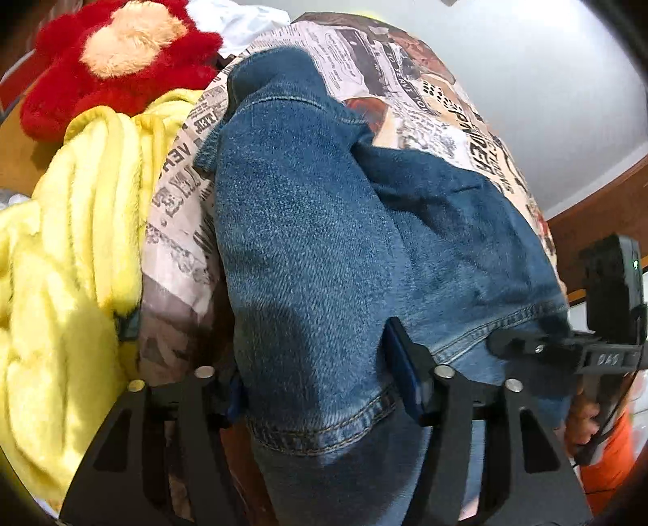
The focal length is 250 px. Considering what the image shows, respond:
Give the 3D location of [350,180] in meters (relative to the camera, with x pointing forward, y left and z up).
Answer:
(0.105, -0.011, 0.035)

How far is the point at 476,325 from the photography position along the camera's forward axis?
4.87 inches

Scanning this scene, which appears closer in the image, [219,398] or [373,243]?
[219,398]

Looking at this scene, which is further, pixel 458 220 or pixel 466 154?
pixel 466 154

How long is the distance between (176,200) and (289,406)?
0.122 m

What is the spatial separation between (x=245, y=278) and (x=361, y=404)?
0.060 meters

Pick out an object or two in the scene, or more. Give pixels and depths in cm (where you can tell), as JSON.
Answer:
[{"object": "yellow blanket", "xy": [73, 242]}, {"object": "printed bedspread", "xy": [425, 81], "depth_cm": 37.1}, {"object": "red plush toy", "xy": [121, 60]}, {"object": "jeans", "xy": [324, 251], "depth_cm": 8.2}]

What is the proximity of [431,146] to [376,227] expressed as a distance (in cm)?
22.8

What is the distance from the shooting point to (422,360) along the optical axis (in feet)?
0.250

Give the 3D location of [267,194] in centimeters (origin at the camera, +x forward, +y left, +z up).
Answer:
(8.2, 2.0, 2.3)

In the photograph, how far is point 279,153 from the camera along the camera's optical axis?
0.282ft

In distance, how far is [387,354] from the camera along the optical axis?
9.2 centimetres

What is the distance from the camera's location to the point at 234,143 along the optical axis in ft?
0.282

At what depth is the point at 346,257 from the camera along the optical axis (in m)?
0.087

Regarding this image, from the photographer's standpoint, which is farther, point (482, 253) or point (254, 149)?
point (482, 253)

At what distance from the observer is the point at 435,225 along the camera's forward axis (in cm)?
14.3

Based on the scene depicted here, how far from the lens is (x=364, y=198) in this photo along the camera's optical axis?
108 mm
